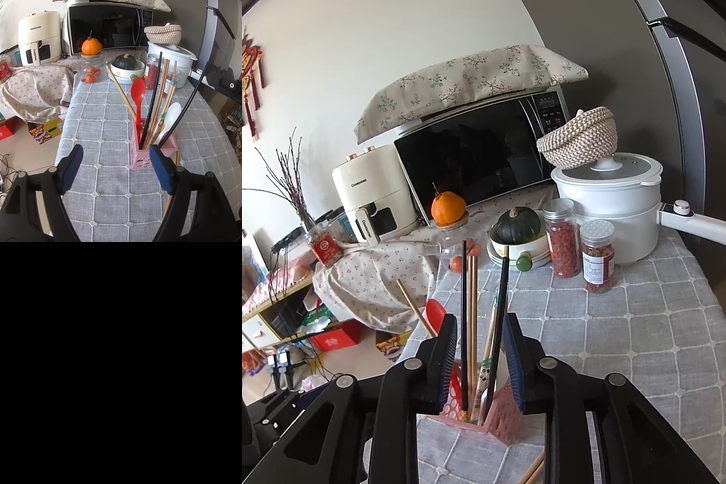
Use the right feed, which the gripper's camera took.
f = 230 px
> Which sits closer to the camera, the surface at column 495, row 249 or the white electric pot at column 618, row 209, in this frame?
the white electric pot at column 618, row 209
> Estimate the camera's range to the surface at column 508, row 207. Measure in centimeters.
63.6 cm
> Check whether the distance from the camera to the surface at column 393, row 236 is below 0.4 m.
no
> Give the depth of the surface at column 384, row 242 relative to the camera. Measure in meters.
0.651 m
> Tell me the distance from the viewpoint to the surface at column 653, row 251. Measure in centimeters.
38.5 cm
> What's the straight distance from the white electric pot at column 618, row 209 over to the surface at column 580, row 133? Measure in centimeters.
14.4 cm
